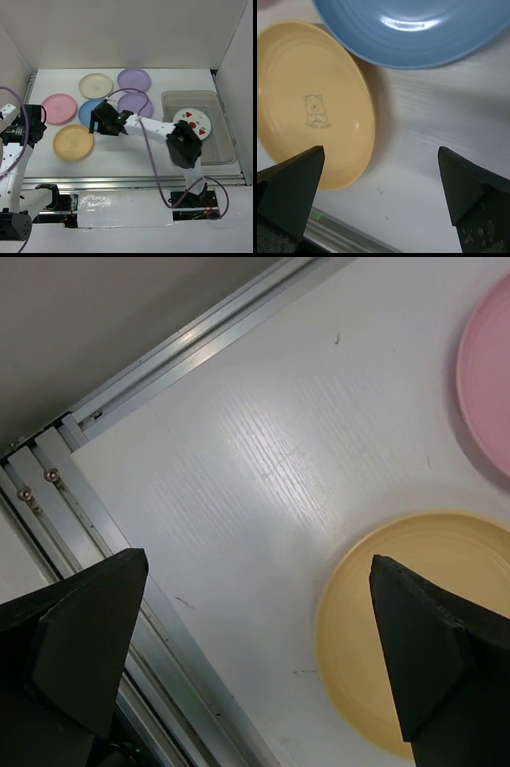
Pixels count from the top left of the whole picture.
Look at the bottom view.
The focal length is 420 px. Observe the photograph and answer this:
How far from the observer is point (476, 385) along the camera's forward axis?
1.106 feet

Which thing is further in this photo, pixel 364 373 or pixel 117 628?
pixel 364 373

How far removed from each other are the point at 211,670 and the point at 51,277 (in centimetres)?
31.1

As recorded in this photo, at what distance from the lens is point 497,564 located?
327 mm

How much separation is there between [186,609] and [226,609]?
0.03 m

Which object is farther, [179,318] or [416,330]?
[179,318]

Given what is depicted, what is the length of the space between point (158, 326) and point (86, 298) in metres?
0.07

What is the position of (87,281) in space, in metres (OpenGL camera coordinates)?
(-0.115, 0.159, -0.292)

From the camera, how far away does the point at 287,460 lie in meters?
0.35

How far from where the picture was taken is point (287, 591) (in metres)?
0.34

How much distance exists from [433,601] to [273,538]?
25.1cm

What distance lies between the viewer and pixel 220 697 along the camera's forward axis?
13.83 inches

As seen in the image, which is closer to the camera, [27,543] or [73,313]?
[73,313]

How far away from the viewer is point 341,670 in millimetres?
332

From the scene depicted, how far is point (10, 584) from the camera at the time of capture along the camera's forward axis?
1.159 ft

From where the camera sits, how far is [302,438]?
0.34 meters

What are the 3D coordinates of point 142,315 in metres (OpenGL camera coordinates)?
(-0.094, 0.164, -0.351)
